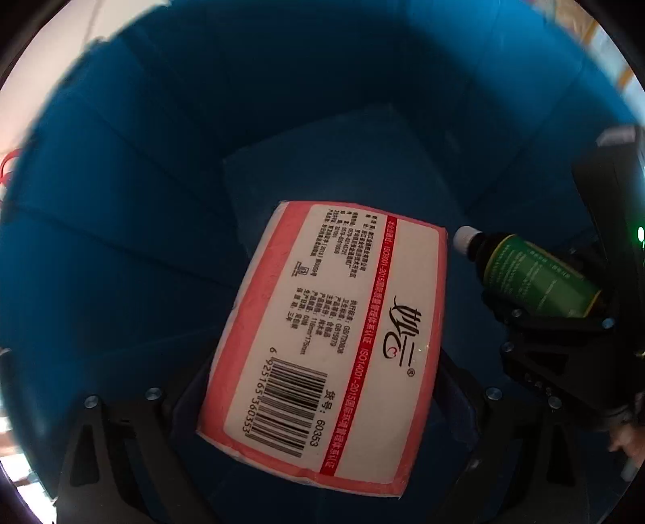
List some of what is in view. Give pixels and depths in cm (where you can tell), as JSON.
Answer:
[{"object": "pink tissue pack", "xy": [323, 347], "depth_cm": 8.3}, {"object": "deep blue bin", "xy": [121, 181], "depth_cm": 12.7}, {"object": "bottle", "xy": [536, 274]}, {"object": "red cable", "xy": [3, 179]}]

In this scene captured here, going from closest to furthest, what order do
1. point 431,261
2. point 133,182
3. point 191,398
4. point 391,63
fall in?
point 191,398 → point 431,261 → point 133,182 → point 391,63

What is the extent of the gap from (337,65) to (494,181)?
26.5cm

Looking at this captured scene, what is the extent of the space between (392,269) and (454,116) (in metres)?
0.269

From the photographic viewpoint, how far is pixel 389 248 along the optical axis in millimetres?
99

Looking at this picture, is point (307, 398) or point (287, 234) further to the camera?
point (287, 234)

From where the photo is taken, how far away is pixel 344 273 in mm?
95

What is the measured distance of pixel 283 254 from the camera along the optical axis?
0.100 meters

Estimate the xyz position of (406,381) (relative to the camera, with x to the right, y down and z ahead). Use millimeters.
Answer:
(30, 38, 76)

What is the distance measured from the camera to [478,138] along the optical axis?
0.695 ft

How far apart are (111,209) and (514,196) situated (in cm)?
35.4

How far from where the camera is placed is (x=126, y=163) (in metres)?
0.135

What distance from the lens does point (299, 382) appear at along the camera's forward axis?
78mm

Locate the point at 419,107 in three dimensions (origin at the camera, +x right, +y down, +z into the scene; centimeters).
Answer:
(14.1, -23.4, 27.9)

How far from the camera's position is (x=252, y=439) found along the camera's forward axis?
0.069 m

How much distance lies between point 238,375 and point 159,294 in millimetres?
106

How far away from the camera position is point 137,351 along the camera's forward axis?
0.107 metres

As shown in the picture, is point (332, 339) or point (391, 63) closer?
point (332, 339)
